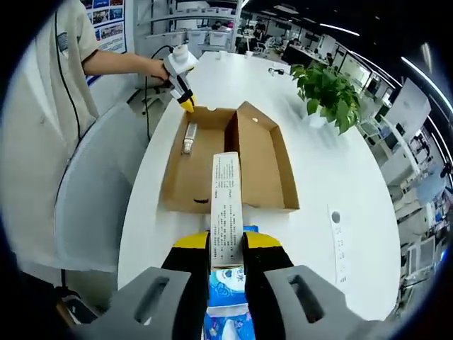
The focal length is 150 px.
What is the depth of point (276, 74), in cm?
98.0
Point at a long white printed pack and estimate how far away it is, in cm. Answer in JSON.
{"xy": [226, 205], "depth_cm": 12.6}
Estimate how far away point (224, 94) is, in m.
0.651
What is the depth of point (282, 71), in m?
1.015
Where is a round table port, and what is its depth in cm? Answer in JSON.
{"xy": [335, 217], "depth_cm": 35.6}
